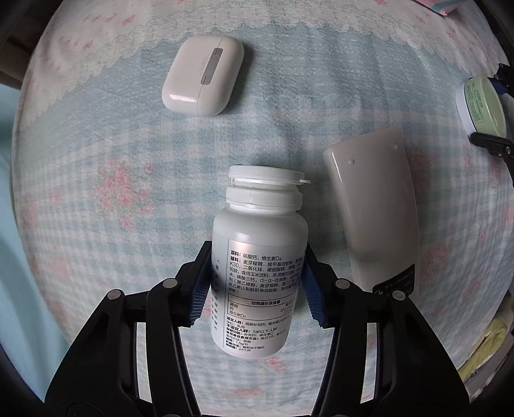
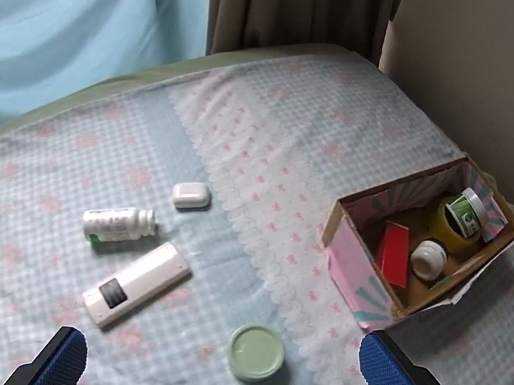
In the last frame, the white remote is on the left.
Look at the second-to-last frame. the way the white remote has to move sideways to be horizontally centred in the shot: left.
